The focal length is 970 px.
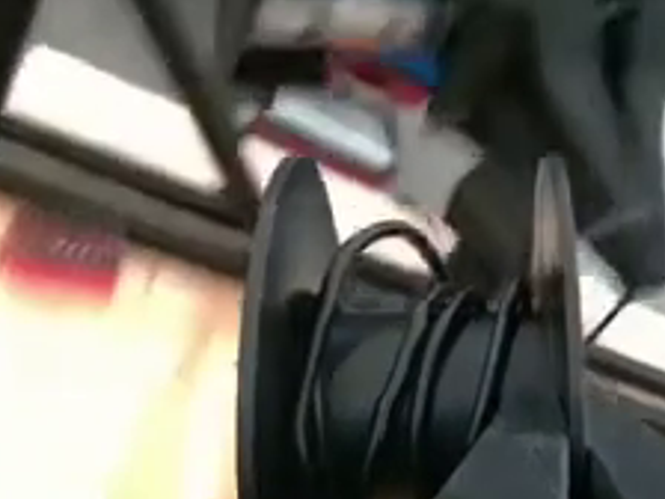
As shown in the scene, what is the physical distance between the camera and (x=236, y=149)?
0.636 m

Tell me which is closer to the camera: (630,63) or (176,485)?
(630,63)

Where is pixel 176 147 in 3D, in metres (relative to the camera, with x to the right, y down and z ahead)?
(-0.116, -0.078, 0.766)

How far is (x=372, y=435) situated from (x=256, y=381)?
0.016 m

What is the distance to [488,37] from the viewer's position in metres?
0.238

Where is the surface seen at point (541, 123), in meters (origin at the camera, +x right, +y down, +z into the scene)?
(0.054, -0.032, 0.242)

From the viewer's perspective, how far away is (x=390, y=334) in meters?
0.125

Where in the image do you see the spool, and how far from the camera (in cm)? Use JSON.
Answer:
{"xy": [375, 384], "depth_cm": 12.0}

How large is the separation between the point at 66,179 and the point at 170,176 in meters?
0.077

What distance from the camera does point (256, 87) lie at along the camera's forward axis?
0.852 feet

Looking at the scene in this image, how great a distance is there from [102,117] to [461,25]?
550mm

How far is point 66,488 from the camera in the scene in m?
0.514

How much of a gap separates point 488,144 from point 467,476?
0.192m

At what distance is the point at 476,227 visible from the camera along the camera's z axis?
0.670m

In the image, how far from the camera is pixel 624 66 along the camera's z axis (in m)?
0.243

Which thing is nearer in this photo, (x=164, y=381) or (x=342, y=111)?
(x=164, y=381)

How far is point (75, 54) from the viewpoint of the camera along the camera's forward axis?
7.197ft
